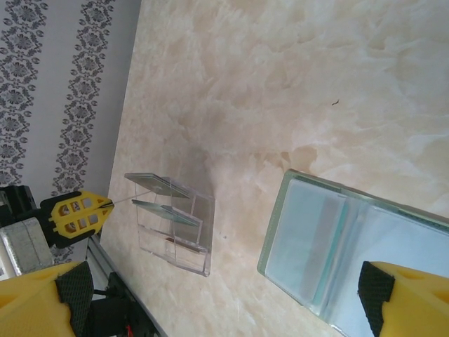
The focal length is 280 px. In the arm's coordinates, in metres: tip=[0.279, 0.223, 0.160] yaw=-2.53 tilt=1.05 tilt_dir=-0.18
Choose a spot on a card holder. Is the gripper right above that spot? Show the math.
Card holder: pixel (337, 246)
Spot straight below the gripper: (392, 253)
Error right in the picture ≈ -0.038 m
Error up in the picture ≈ 0.003 m
Picture right, in the arm's axes = (cos(yaw), sin(yaw)) = (cos(-2.53), sin(-2.53)) = (-0.819, -0.574)
Picture up, in the arm's axes = (-sin(yaw), cos(yaw)) = (0.574, -0.819)
Move = error right × picture right + error up × picture up = -0.038 × (-0.819, -0.574) + 0.003 × (0.574, -0.819) = (0.033, 0.019) m
Goal = tip + move = (0.279, 0.223) + (0.033, 0.019) = (0.312, 0.242) m
Length of the move = √(0.033² + 0.019²) = 0.038 m
Lined up (within 0.02 m)? 0.038 ≥ 0.02, so no
